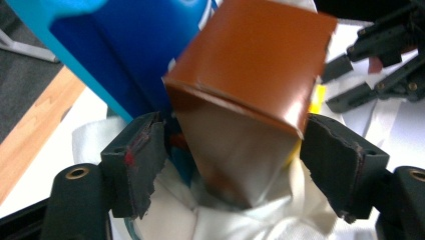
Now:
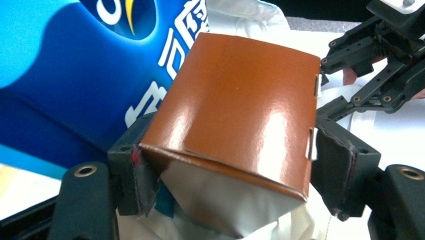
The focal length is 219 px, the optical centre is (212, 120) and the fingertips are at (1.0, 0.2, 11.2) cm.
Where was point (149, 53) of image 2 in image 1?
[192, 14]
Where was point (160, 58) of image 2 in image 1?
[200, 20]
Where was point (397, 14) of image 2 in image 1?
out of view
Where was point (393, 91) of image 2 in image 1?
[420, 79]
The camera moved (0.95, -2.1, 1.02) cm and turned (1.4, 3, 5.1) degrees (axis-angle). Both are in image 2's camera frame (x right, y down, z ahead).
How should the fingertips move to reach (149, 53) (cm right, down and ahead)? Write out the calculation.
Same point in image 1: (192, 14)
Lens distortion: small
Corrected for the turn = (192, 14) rotated by (-1.4, -3, -5.1) degrees = (172, 22)
Disparity in y = 22 - 53 = -31 px
Pixels from centre = 22 - 120 = -98 px
Depth = (focal length · move down - pixels from centre · move ahead) / disparity = (219 · (-2.1) - (-98) · 1.02) / (-31) = (-459.9 - (-99.96)) / (-31) = -359.94 / (-31) = 11.6 cm
Right of the camera = (x - centre x) · depth / focal length = (149 - 212) · 11.6 / 219 = -3.3 cm
Down from the camera = (y - centre y) · depth / focal length = (53 - 120) · 11.6 / 219 = -3.5 cm
From the fingertips = (right, down, depth) - fingertips = (-3.3, -3.5, 11.6) - (1.0, 0.2, 11.2) = (-4.3, -3.7, 0.4) cm
Is that point where the fingertips would close? no
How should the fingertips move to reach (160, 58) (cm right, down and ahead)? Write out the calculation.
Same point in image 1: (200, 20)
Lens distortion: small
Corrected for the turn = (200, 20) rotated by (-1.4, -3, -5.1) degrees = (180, 28)
Disparity in y = 28 - 58 = -30 px
Pixels from centre = 28 - 120 = -92 px
Depth = (focal length · move down - pixels from centre · move ahead) / disparity = (219 · (-2.1) - (-92) · 1.02) / (-30) = (-459.9 - (-93.84)) / (-30) = -366.06 / (-30) = 12.2 cm
Right of the camera = (x - centre x) · depth / focal length = (160 - 212) · 12.2 / 219 = -2.9 cm
Down from the camera = (y - centre y) · depth / focal length = (58 - 120) · 12.2 / 219 = -3.5 cm
From the fingertips = (right, down, depth) - fingertips = (-2.9, -3.5, 12.2) - (1.0, 0.2, 11.2) = (-3.9, -3.7, 1.0) cm
Is that point where the fingertips would close? no
